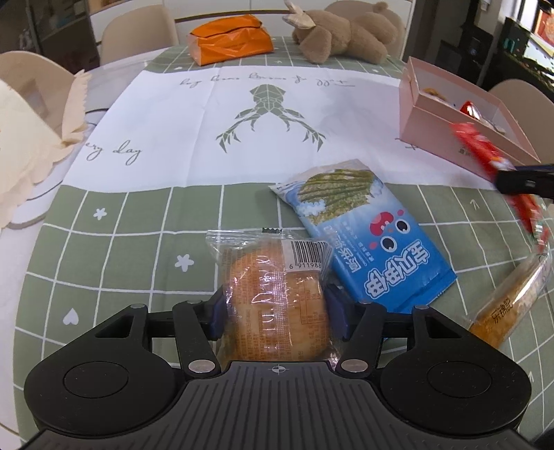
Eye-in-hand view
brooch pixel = not in frame
pixel of the green checked tabletop = column 138, row 242
pixel column 140, row 169–the blue seaweed-snack packet at column 367, row 239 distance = 8.7 inches
